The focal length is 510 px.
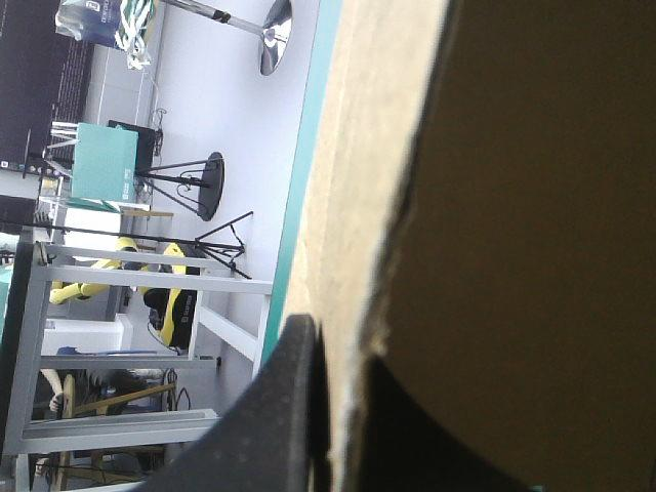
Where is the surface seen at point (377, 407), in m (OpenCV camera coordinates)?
(0.008, 0.029, 0.079)

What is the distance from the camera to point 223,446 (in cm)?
6.8

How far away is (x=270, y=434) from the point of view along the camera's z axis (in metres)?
0.071

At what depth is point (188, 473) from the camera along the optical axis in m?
0.061

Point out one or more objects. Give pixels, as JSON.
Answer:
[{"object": "box", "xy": [492, 205]}]

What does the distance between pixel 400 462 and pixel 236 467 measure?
20mm

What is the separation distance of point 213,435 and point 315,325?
40 millimetres

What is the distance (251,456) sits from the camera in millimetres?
65

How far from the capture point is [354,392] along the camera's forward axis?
0.083 meters

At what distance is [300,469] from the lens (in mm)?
62

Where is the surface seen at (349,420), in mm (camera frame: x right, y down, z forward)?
(4, 30, 76)

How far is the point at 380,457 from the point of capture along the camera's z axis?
0.065 meters

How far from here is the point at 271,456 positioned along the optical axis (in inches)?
2.56
